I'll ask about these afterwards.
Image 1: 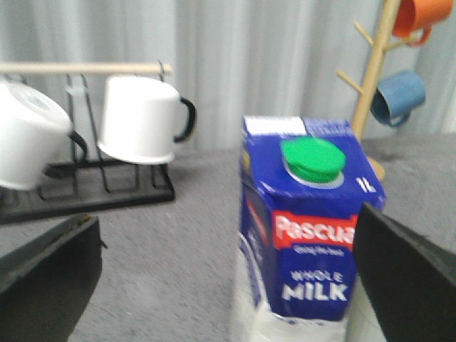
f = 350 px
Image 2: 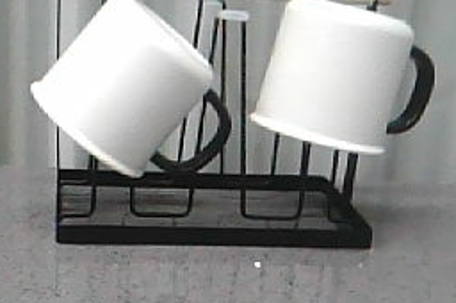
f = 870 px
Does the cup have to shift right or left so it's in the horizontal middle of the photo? Left
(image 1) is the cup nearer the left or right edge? Left
